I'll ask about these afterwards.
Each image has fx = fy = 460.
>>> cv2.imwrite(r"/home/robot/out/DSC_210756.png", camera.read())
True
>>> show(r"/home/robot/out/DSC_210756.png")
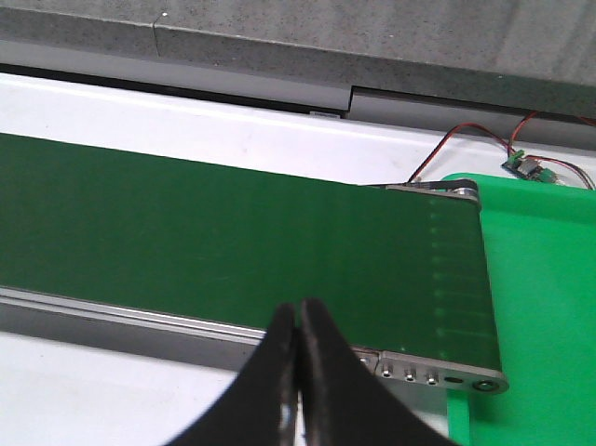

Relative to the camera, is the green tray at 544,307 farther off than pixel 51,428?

yep

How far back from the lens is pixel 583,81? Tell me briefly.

481mm or so.

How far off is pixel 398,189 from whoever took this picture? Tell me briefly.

Its depth is about 394mm.

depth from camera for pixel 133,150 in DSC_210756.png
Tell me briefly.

I'd say 513mm.

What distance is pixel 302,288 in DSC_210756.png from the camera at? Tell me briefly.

It's 322mm away.

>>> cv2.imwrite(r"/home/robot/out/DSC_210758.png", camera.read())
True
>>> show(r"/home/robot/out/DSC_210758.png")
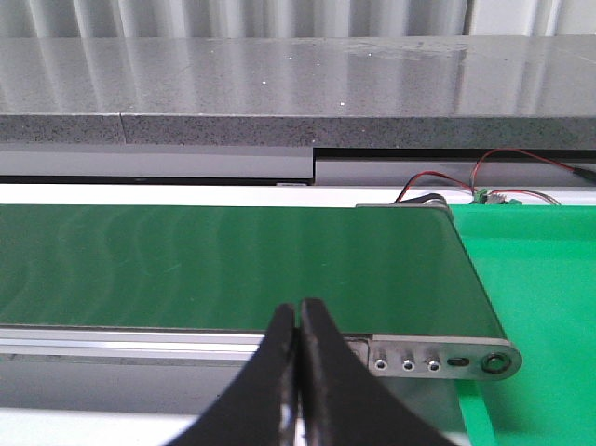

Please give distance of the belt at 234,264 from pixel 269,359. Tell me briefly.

It comes to 237mm.

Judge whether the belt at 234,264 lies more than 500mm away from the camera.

nope

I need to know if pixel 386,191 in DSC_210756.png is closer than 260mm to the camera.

nope

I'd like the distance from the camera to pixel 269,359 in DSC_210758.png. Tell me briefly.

It's about 84mm away.

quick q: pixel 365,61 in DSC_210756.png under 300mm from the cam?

nope

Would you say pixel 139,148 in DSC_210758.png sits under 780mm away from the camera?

yep

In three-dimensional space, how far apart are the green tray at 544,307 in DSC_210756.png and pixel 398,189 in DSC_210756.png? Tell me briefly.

They're about 162mm apart.

